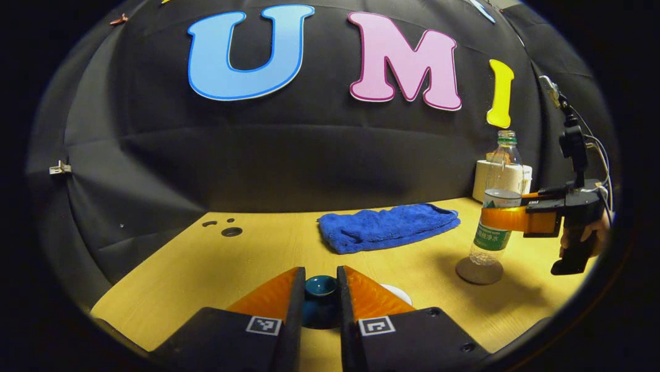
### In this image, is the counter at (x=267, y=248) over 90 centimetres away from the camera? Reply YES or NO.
NO

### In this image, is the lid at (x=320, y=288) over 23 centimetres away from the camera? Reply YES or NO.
NO

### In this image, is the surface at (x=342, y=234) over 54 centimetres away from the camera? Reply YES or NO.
NO

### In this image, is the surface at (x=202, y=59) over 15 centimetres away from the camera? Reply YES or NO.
YES

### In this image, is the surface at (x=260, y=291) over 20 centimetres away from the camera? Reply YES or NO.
NO

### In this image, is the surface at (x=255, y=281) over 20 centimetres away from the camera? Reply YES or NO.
YES

